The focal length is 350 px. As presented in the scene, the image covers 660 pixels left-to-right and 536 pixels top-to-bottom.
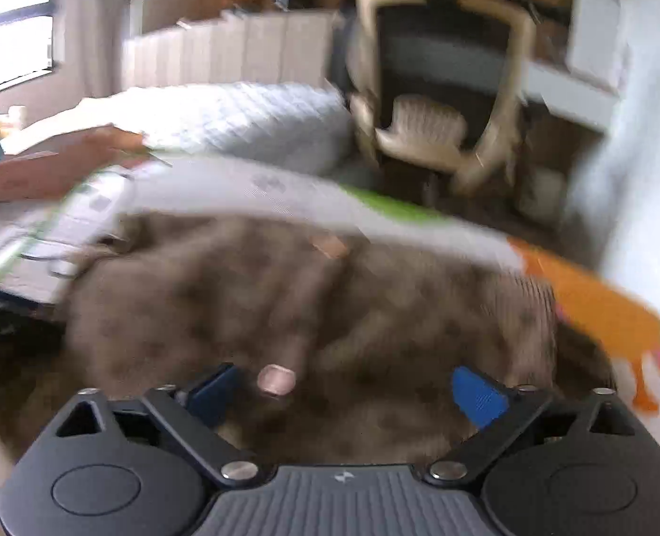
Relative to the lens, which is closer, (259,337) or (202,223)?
(259,337)

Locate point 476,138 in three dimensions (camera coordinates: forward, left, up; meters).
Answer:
(0.851, -0.387, 0.352)

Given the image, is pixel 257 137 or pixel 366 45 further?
pixel 366 45

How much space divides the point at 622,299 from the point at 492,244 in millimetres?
134

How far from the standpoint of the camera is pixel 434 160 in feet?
2.90

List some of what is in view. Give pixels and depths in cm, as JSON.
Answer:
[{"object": "garment", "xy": [292, 304], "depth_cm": 16.6}, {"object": "pink button", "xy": [276, 379], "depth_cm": 14.3}]

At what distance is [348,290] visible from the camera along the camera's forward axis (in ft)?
0.56

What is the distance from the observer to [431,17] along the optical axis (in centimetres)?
69.9

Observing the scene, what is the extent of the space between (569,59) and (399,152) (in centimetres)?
85.9

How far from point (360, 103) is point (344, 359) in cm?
95.5

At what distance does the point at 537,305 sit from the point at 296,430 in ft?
0.45

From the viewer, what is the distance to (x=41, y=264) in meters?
0.25

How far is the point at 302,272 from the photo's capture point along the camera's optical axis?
179 millimetres

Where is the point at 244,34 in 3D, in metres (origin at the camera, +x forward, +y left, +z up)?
(1.205, 0.359, 0.964)

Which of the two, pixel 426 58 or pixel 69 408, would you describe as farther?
pixel 426 58

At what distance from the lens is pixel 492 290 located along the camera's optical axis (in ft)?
0.55

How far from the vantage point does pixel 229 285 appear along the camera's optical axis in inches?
6.90

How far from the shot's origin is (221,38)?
48.77 inches
